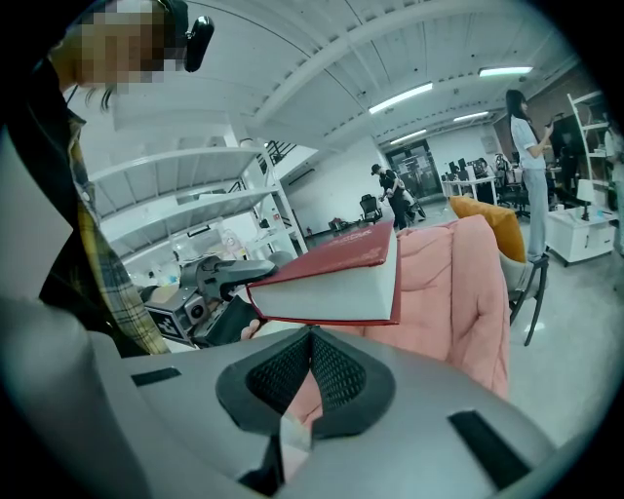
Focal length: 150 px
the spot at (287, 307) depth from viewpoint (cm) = 16
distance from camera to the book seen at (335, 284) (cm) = 12
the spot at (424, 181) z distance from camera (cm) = 427
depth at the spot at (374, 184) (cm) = 408
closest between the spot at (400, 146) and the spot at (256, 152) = spot at (256, 152)
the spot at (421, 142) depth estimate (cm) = 381
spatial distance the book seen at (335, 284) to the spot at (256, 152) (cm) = 158
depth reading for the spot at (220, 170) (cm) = 123
